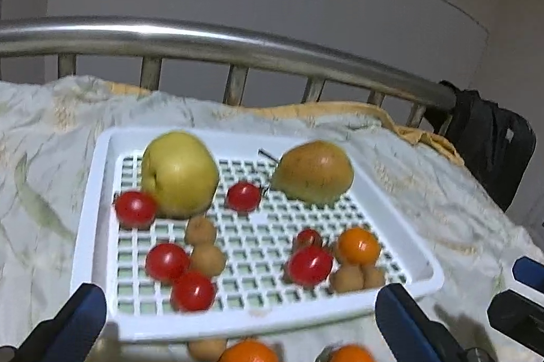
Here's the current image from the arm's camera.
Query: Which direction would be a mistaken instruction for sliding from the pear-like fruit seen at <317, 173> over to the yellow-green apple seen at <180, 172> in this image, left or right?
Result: right
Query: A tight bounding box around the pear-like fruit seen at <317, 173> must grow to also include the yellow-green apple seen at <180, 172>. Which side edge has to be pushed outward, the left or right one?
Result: left
